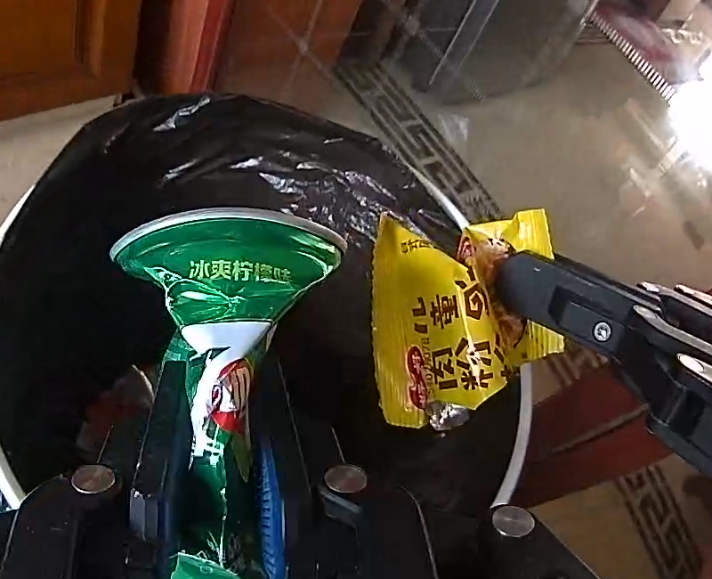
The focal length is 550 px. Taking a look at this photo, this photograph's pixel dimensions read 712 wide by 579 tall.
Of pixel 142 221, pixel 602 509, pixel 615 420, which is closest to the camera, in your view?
pixel 142 221

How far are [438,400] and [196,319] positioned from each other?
0.073m

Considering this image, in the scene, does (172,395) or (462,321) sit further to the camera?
(462,321)

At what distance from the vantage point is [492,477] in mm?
192

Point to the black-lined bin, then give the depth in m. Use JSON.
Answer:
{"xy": [242, 159], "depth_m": 0.238}

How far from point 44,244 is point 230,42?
567 millimetres

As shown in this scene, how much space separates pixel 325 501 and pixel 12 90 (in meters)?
0.809

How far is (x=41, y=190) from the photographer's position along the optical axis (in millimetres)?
158

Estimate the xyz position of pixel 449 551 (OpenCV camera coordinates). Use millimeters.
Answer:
(16, 38, 75)

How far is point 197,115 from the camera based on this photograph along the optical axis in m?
0.195

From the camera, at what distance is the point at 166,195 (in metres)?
0.233

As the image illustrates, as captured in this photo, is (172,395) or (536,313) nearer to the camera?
(172,395)

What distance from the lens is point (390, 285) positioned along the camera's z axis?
0.511 ft

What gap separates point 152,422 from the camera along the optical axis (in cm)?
8.8

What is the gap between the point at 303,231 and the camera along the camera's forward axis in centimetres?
10.6

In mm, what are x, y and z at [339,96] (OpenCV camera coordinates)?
(-12, -193, 534)

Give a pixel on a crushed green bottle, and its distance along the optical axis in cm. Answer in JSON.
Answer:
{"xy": [224, 311], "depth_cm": 9.9}

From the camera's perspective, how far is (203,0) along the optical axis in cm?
62.8

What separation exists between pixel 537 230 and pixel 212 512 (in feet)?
0.380
